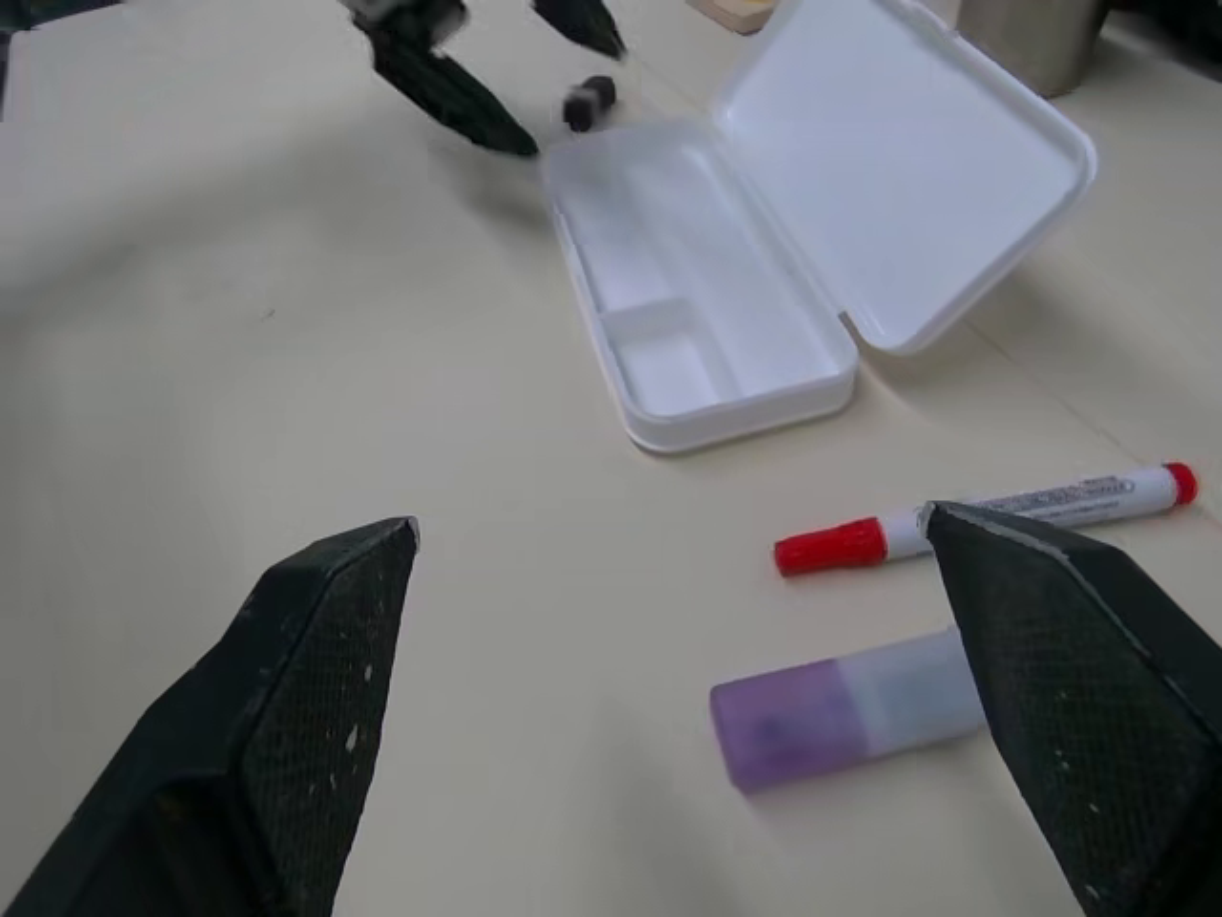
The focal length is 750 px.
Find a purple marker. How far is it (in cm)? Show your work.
Position in the image: (821, 717)
Opposite edges: (834, 660), (859, 760)
Span in the image = √((859 − 834)² + (760 − 660)²) = 103 px
True span ≈ 2.6 cm
Distance from the camera = focal length × true span ÷ span in the image = 750 × 2.6 ÷ 103 = 18.9 cm
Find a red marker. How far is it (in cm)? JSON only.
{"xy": [875, 539], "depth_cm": 23.4}
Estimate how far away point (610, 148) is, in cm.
39.9
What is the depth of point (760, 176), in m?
0.359
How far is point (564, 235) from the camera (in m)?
0.347
